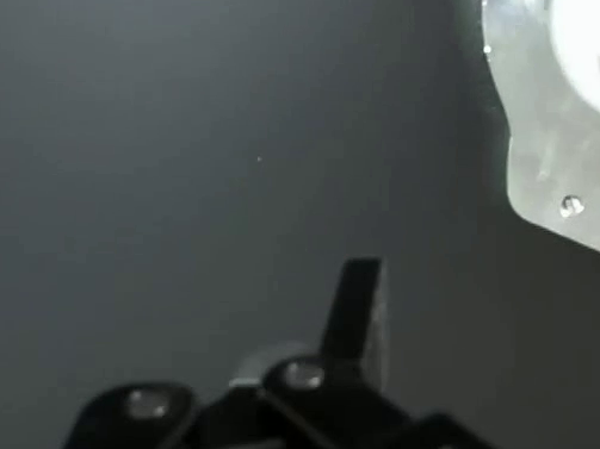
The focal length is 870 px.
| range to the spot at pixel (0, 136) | 34.7 centimetres. |
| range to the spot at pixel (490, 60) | 28.8 centimetres. |
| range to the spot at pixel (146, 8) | 31.8 centimetres. |
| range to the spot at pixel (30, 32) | 32.8 centimetres. |
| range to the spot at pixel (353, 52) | 31.4 centimetres. |
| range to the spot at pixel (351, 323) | 13.3 centimetres. |
